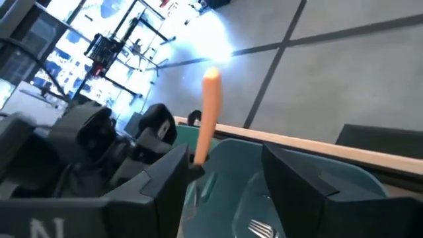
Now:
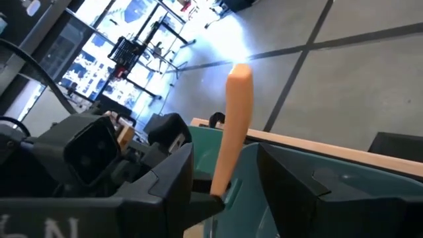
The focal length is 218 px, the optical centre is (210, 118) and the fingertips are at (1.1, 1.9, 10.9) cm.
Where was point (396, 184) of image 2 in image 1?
[347, 172]
